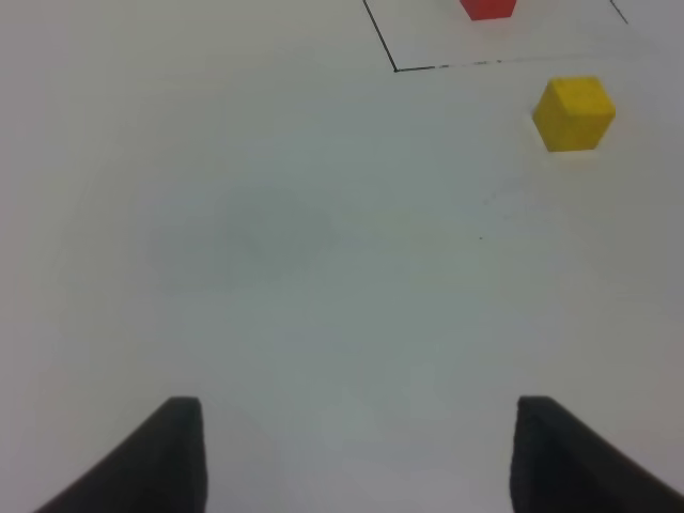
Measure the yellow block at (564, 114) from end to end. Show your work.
Real size: about 6.0 cm
Endpoints: (533, 114), (615, 114)
Apparent size = 615 - 533 = 82 px
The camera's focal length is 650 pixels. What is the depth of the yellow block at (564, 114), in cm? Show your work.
Depth = focal length * real size / apparent size = 650 * 6.0 / 82 = 47.6 cm
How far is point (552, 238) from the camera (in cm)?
43.7
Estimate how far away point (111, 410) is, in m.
0.346
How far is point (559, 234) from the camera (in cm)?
44.0
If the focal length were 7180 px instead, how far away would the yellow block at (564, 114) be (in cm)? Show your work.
Depth = focal length * real size / apparent size = 7180 * 6.0 / 82 = 525.4 cm
